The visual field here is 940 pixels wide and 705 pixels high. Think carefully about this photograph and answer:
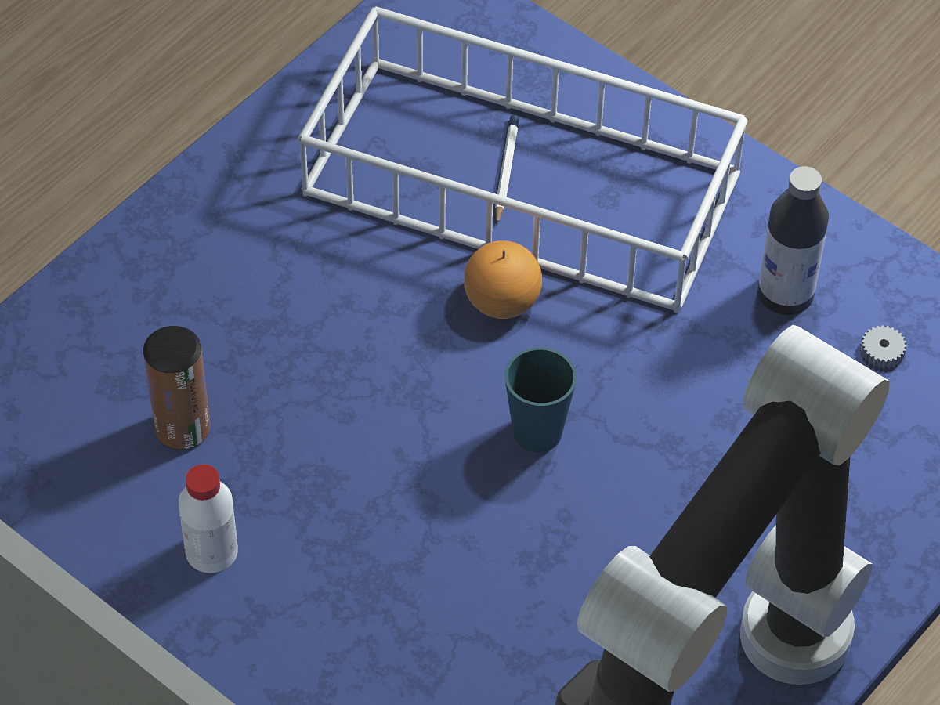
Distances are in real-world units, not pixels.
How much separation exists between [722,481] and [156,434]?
2.412ft

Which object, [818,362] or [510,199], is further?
[510,199]

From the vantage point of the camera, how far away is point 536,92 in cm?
281.1

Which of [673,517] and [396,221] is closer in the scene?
[673,517]

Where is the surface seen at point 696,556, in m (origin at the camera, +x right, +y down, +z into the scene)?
(0.167, 0.150, 1.967)

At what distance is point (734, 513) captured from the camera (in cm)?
197.8

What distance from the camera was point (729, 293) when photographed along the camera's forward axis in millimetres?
2657

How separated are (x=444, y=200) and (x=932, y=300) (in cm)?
49.5

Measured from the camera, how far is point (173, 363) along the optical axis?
2434 mm

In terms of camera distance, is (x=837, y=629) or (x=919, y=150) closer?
(x=837, y=629)

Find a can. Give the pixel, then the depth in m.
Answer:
(177,387), 2.452 m

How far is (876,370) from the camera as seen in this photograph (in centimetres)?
260.3

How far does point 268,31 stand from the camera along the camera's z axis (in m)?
4.010

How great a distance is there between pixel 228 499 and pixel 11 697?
0.397 metres

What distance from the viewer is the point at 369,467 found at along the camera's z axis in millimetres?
2530

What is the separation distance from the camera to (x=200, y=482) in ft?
7.786

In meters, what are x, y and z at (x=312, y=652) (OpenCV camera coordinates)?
(-0.142, 0.270, 2.412)

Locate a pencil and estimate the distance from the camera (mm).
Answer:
(507, 163), 2741 mm

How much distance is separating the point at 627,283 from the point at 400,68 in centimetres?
37.1
